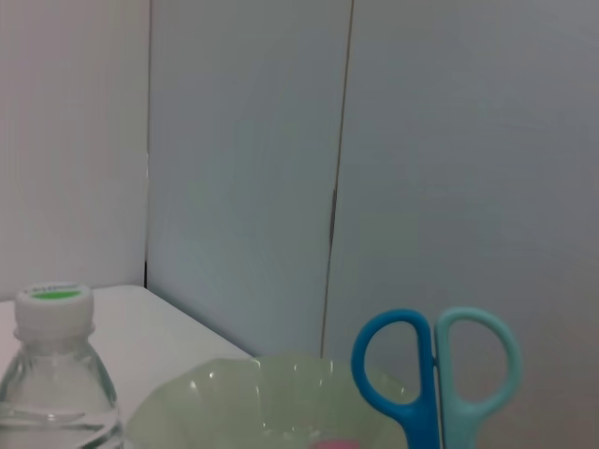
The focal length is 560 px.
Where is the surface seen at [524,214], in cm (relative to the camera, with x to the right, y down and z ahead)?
(13.8, -0.7, 36.1)

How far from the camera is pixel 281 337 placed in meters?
0.57

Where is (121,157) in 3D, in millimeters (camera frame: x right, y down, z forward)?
(-248, -92, 765)

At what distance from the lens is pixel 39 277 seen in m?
0.74

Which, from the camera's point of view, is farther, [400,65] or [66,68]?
[66,68]

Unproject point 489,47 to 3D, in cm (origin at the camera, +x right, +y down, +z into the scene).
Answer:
(12.0, -11.7, 37.3)

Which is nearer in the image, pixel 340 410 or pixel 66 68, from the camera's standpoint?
pixel 340 410

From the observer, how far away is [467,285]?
1.300ft

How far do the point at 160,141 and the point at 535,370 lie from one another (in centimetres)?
55.7

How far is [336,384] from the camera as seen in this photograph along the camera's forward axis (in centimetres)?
46.9

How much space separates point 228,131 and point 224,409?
0.994ft

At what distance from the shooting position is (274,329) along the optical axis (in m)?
0.58

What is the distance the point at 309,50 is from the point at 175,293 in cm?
38.9

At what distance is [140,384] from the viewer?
0.54 meters

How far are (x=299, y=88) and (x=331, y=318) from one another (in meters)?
0.21

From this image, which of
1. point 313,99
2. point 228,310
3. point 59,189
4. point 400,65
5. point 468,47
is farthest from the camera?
point 59,189

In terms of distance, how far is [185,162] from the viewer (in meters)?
0.70

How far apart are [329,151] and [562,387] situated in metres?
0.26

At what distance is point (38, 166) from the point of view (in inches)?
27.85

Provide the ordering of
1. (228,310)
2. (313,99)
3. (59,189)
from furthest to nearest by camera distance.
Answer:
(59,189)
(228,310)
(313,99)

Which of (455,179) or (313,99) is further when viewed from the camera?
(313,99)

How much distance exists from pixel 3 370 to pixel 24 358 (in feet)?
1.14

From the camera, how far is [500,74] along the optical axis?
1.207 feet
